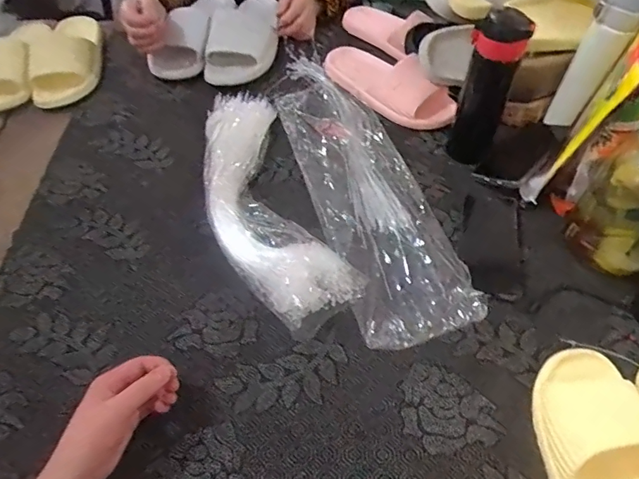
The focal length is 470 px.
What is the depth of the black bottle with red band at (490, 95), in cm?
65.4
